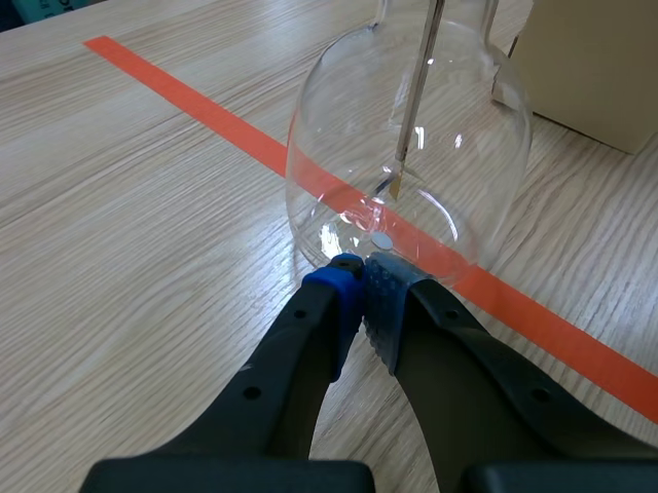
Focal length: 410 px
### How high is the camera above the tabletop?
It's 15.5 cm up.

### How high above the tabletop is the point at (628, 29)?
Its height is 6.2 cm.

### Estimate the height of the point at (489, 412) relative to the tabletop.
It's 6.8 cm up.

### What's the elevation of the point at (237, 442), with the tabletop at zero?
Its height is 8.1 cm.

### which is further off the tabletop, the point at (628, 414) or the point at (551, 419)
It's the point at (551, 419).

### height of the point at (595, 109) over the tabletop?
Its height is 1.8 cm.

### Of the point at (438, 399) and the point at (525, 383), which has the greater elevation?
The point at (525, 383) is higher.

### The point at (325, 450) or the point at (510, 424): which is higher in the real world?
The point at (510, 424) is higher.

